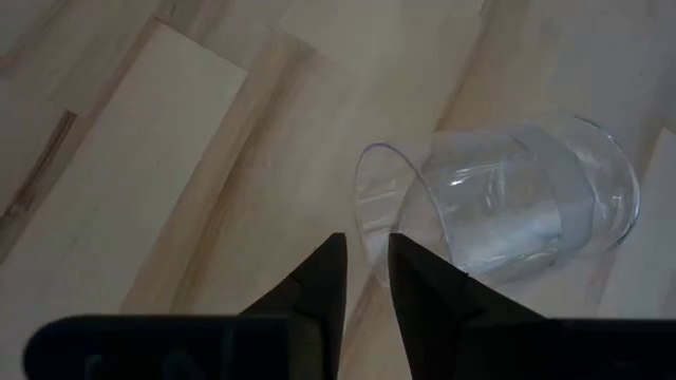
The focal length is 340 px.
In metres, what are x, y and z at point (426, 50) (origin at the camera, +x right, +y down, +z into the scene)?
(0.045, -0.075, 0.177)

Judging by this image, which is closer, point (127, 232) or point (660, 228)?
point (127, 232)

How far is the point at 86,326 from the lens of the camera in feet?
0.114

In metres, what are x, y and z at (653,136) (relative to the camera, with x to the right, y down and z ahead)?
(0.200, -0.036, 0.216)

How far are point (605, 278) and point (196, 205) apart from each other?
23.5 centimetres

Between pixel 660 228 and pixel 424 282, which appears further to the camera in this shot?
pixel 660 228

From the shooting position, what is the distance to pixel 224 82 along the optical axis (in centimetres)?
15.2

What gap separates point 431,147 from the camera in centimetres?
17.4

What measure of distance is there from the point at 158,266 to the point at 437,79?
161 millimetres

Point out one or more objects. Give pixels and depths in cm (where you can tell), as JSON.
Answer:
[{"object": "small clear glass", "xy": [507, 201]}, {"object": "tabletop", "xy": [158, 137], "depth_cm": 14.5}]

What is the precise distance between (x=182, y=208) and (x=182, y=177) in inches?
0.52

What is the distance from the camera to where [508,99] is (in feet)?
0.621

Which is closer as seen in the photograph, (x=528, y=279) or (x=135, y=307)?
(x=135, y=307)

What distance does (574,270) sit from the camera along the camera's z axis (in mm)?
199

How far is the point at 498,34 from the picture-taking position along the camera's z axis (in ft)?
0.617

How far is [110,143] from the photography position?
141 mm

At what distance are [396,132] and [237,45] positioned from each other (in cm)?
8.5

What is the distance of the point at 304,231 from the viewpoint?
16.0 cm
